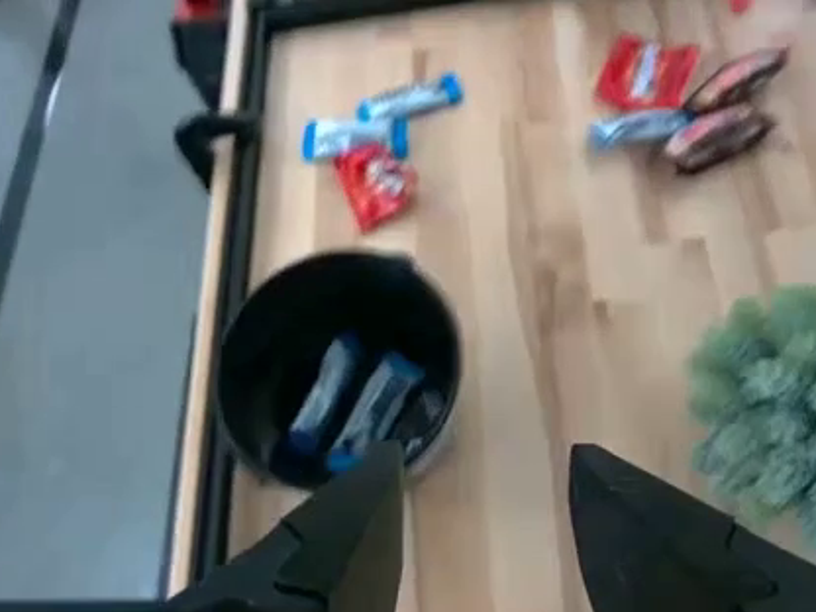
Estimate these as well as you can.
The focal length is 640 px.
Question: Teleop here, how wide is the red candy at pixel (375,177) so I can set the jaws? A rough figure will do. Reply in plain English.
Answer: Something like 6 centimeters.

